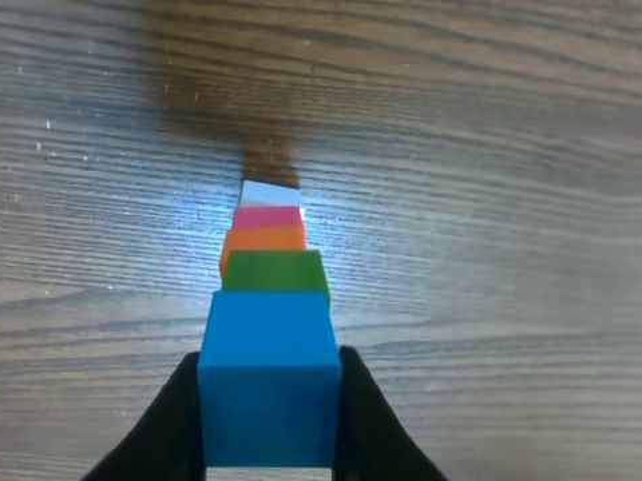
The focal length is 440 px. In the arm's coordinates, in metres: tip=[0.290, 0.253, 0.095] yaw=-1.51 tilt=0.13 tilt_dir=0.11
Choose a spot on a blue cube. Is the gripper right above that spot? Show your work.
Blue cube: at (270, 361)
Going straight down, the gripper lands at: (258, 379)
Error right in the picture: about 0.002 m
Error up in the picture: about 0.017 m
Picture right, in the arm's axes = (cos(yaw), sin(yaw)) = (cos(-1.51), sin(-1.51)) = (0.061, -0.998)
Picture up, in the arm's axes = (-sin(yaw), cos(yaw)) = (0.998, 0.061)
Move = error right * picture right + error up * picture up = 0.002 * (0.061, -0.998) + 0.017 * (0.998, 0.061) = (0.017, -0.001) m
Goal = tip + move = (0.290, 0.253) + (0.017, -0.001) = (0.307, 0.252) m
Length of the move = sqrt(0.017^2 + (-0.001)^2) = 0.017 m
Lined up (within 0.02 m)? 0.017 < 0.02, so yes
